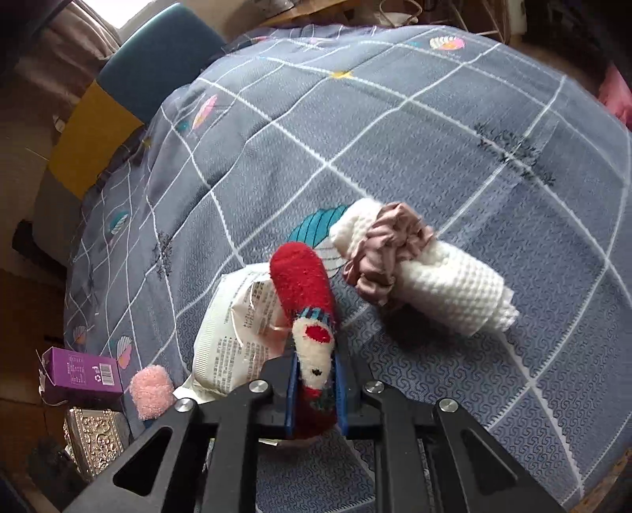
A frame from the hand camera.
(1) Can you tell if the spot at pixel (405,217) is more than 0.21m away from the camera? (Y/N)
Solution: N
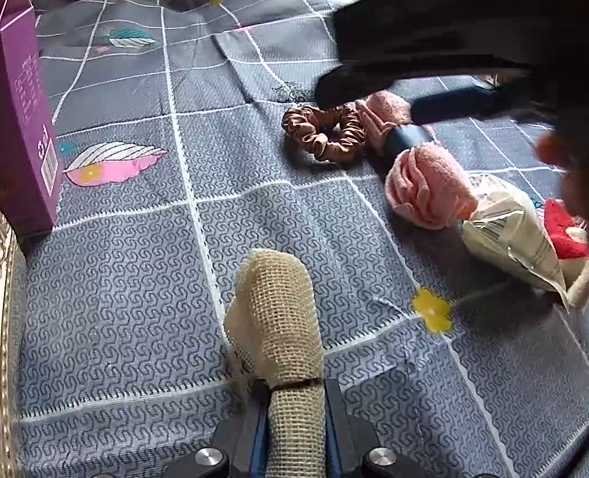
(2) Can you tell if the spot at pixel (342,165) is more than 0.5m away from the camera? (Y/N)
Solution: N
